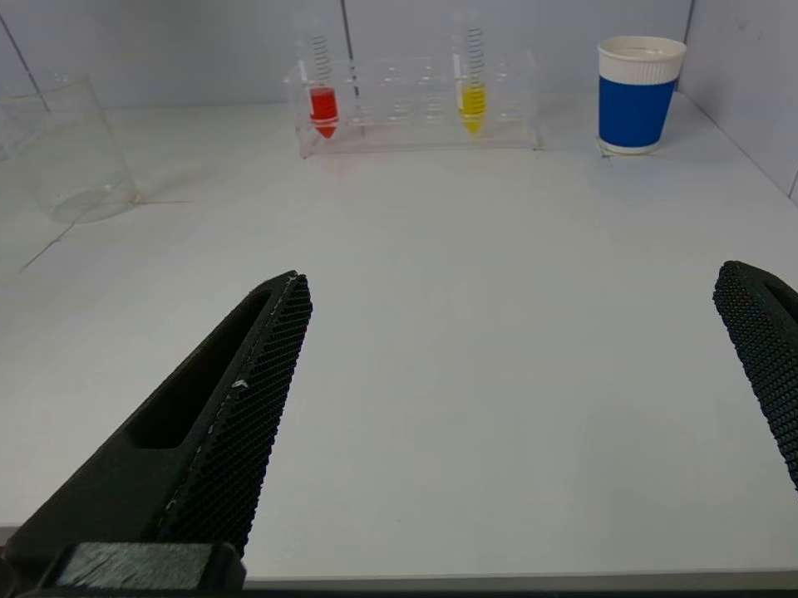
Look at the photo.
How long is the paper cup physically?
Approx. 10.9 centimetres

